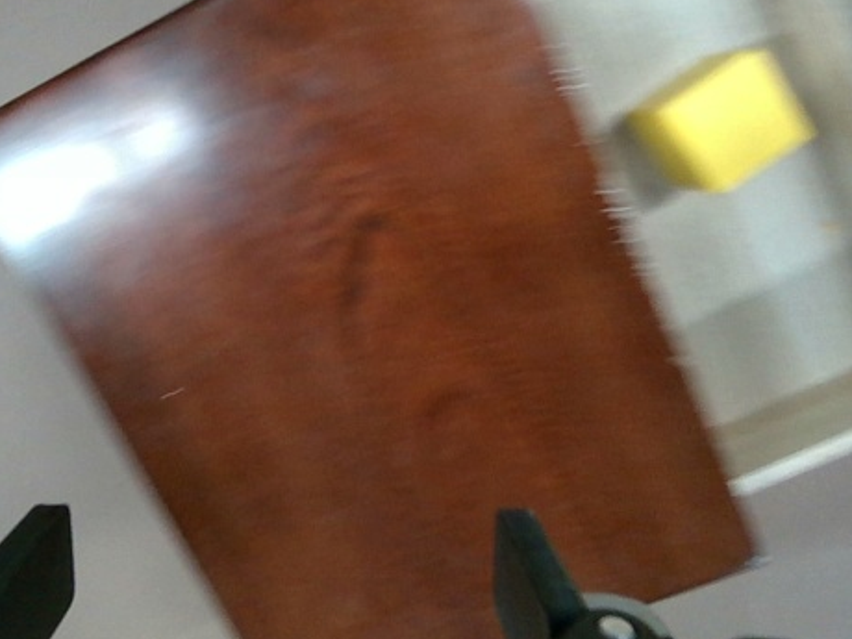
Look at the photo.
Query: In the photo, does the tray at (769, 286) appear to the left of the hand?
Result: no
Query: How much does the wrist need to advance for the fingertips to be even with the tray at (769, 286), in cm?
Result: Looks like 23.3 cm.
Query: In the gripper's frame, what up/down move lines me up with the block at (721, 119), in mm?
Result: It's 119 mm up.
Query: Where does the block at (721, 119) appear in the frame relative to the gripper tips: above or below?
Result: The block at (721, 119) appears above the gripper tips in the frame.
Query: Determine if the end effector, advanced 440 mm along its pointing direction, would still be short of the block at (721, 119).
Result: no
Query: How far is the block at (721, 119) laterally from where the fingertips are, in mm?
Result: 192 mm right, roughly.
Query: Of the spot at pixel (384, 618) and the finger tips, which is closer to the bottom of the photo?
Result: The spot at pixel (384, 618) is nearer the bottom of the photo than the finger tips.
